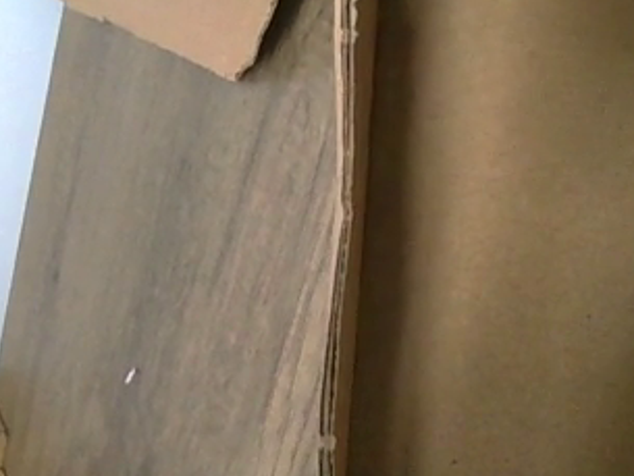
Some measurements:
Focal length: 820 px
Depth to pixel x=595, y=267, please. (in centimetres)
11
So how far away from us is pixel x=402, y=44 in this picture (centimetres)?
11
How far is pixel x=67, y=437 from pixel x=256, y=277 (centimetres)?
24
